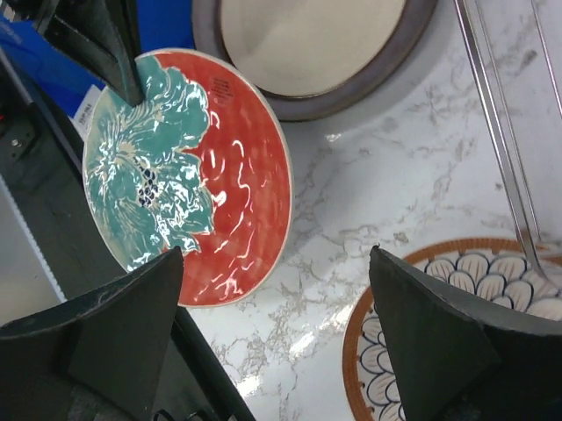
What's the distance from my viewpoint to the surface at (133, 172) (centimetres)?
Answer:
30
What's the camera depth reading for the surface at (401, 17) (centimetres)?
Answer:
26
Estimate how far from the lens the surface at (46, 147) is. In centimetres, please.
Answer:
46
Is the surface at (123, 19) more distant from the camera than 14 cm?
Answer:
Yes
